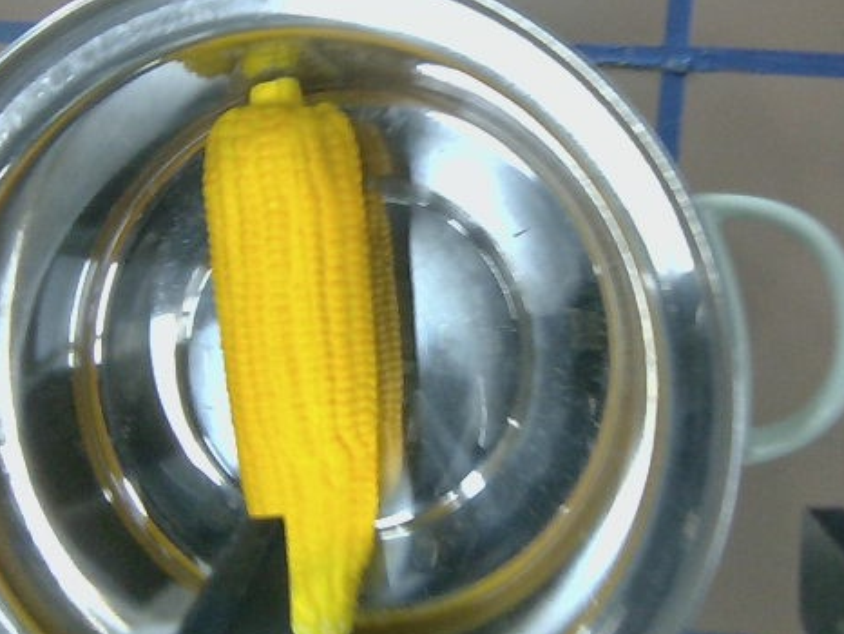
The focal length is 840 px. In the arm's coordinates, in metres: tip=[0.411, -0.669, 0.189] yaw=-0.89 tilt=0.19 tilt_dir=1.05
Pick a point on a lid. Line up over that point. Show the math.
Lid: pixel (67, 500)
Spot straight below the gripper: (541, 418)
Gap right in the picture ≈ -0.156 m
Gap up in the picture ≈ -0.021 m
Picture right, in the arm's axes = (cos(yaw), sin(yaw)) = (cos(-0.89), sin(-0.89)) = (0.629, -0.777)
Picture up, in the arm's axes = (-sin(yaw), cos(yaw)) = (0.777, 0.629)
Move = gap right × picture right + gap up × picture up = -0.156 × (0.629, -0.777) + (-0.021) × (0.777, 0.629) = (-0.114, 0.108) m
Goal = tip + move = (0.411, -0.669) + (-0.114, 0.108) = (0.297, -0.561) m
Length of the move = √((-0.114)² + 0.108²) = 0.157 m
Lined up before the move (within 0.02 m)? 0.157 ≥ 0.02, so no
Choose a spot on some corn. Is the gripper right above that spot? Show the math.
Corn: pixel (294, 223)
Spot straight below the gripper: (541, 418)
Gap right in the picture ≈ -0.075 m
Gap up in the picture ≈ 0.067 m
Picture right, in the arm's axes = (cos(yaw), sin(yaw)) = (cos(-0.89), sin(-0.89)) = (0.629, -0.777)
Picture up, in the arm's axes = (-sin(yaw), cos(yaw)) = (0.777, 0.629)
Move = gap right × picture right + gap up × picture up = -0.075 × (0.629, -0.777) + 0.067 × (0.777, 0.629) = (0.005, 0.100) m
Goal = tip + move = (0.411, -0.669) + (0.005, 0.100) = (0.416, -0.569) m
Length of the move = √(0.005² + 0.100²) = 0.100 m
Lined up (within 0.02 m)? 0.100 ≥ 0.02, so no
